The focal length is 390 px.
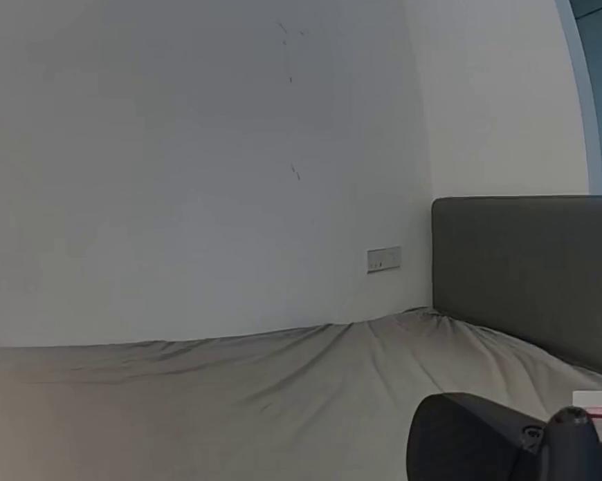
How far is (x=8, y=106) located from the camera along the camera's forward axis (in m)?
1.157

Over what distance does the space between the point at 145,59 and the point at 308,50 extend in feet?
2.265

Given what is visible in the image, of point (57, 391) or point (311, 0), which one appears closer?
point (57, 391)

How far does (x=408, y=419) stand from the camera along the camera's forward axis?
3.053ft

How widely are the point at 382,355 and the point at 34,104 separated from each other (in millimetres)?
1594

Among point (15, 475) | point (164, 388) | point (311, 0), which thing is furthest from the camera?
point (311, 0)

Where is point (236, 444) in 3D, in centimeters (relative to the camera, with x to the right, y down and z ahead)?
(-12.2, 47.4, 83.5)

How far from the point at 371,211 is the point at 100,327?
4.009ft

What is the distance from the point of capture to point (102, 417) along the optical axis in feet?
2.901

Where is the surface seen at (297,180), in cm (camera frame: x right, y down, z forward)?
(-1.2, -24.0, 158.7)

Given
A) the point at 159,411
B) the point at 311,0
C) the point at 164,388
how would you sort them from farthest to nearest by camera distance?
the point at 311,0
the point at 164,388
the point at 159,411

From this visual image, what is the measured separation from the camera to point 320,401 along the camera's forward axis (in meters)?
1.042

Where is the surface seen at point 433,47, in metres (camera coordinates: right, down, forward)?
(0.650, -0.842, 1.622)

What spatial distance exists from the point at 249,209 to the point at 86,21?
102.4cm

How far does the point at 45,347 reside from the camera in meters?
1.291

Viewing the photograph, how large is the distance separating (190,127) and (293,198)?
19.51 inches

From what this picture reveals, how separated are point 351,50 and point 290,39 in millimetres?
288

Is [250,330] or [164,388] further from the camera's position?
[250,330]

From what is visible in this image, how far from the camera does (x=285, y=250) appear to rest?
62.75 inches

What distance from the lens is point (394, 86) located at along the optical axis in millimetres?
1717

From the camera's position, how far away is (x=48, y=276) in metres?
1.280

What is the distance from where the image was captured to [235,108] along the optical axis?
58.12 inches

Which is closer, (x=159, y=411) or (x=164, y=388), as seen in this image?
(x=159, y=411)
